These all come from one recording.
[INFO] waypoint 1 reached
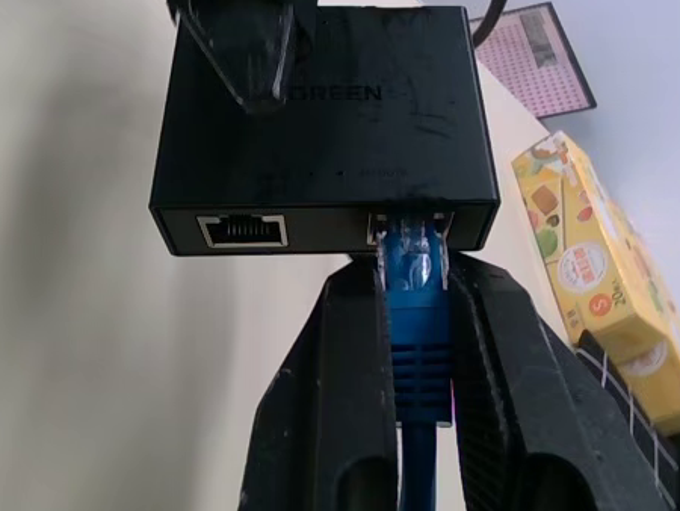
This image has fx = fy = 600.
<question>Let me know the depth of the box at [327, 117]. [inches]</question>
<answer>4.2 in</answer>
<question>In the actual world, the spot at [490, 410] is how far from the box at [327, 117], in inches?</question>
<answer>2.4 in</answer>
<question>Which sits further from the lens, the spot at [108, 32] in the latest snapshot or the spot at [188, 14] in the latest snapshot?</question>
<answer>the spot at [108, 32] in the latest snapshot</answer>
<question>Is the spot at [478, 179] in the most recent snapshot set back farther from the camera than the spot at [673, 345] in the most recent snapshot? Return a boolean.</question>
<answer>false</answer>
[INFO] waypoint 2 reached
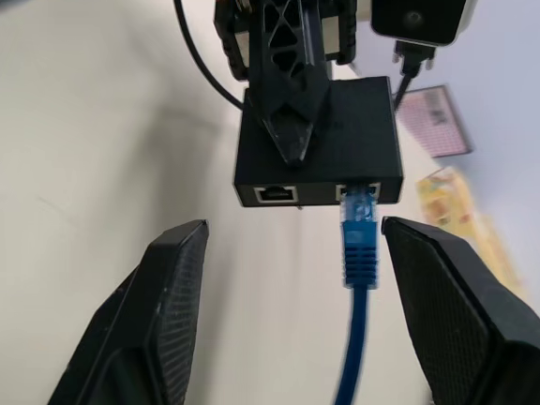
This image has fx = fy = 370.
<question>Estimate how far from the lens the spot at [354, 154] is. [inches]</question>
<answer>4.8 in</answer>
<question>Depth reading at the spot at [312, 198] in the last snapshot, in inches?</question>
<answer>5.0 in</answer>
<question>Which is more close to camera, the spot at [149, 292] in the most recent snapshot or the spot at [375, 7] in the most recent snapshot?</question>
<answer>the spot at [149, 292] in the most recent snapshot</answer>
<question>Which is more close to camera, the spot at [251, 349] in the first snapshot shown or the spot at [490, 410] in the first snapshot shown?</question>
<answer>the spot at [490, 410] in the first snapshot shown</answer>
